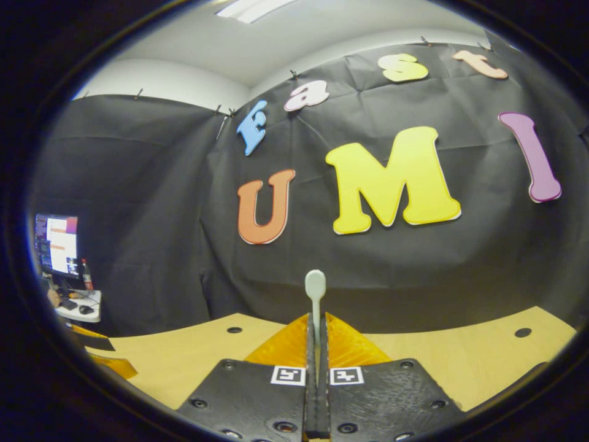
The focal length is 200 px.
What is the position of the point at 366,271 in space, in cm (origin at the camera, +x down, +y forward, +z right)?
(15.1, 47.4, 18.6)

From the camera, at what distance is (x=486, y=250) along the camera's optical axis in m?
0.286

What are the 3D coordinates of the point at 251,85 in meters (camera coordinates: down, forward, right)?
(-1.568, 1.522, -0.513)

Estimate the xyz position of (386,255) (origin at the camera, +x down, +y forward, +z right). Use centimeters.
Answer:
(10.0, 45.2, 23.3)

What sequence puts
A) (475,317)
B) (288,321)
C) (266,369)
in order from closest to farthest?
1. (266,369)
2. (475,317)
3. (288,321)

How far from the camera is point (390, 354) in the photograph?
0.324 meters

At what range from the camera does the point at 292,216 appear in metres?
0.679

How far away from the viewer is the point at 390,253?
0.447 metres

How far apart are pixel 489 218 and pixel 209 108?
5.585 feet

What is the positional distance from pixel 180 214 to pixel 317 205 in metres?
0.821

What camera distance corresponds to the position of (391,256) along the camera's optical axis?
44.4 centimetres

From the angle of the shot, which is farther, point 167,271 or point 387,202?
point 167,271

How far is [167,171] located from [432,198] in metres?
1.284

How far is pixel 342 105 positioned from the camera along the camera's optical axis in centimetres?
63.2

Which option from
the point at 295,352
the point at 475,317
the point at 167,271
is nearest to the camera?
the point at 295,352

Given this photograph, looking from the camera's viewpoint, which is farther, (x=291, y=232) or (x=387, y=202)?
(x=291, y=232)

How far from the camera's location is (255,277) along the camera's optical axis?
2.305 ft

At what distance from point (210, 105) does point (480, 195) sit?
1.720 meters

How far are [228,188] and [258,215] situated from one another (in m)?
0.329

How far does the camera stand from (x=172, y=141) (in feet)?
3.230

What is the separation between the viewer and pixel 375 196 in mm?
504

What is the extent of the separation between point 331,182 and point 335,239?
208 millimetres

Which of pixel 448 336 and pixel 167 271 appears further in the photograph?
pixel 167 271
